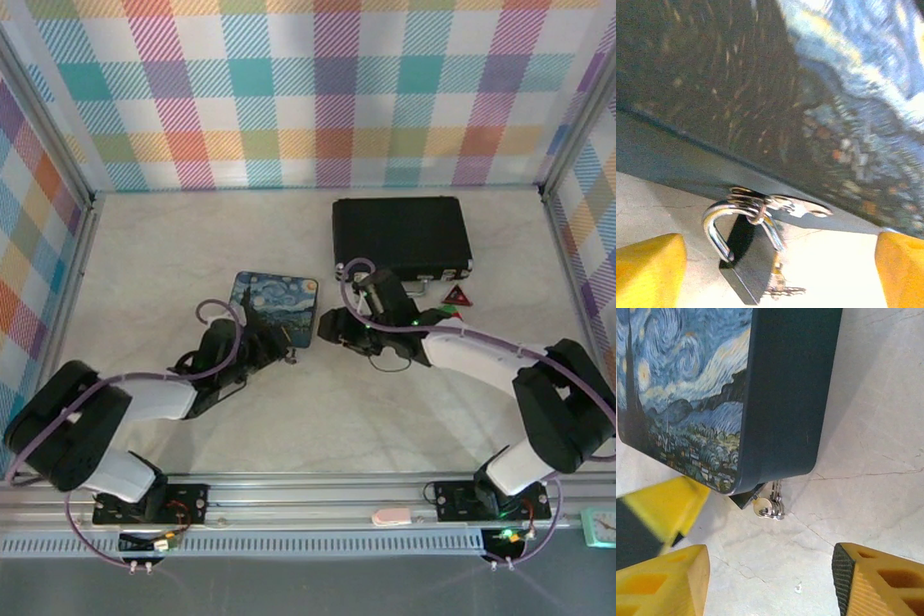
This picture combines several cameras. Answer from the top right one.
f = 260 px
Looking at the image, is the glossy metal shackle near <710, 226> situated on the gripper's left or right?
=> left
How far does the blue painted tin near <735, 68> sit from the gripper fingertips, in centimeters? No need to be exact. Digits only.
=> 7
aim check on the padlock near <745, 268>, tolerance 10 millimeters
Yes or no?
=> No.
